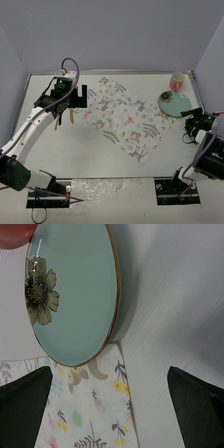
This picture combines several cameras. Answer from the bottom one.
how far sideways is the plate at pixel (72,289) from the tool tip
left 1.9 inches
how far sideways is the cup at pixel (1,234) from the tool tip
left 5.2 inches
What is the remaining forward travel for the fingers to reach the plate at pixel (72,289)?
5.5 inches
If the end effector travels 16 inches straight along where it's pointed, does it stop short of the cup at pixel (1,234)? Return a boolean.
false
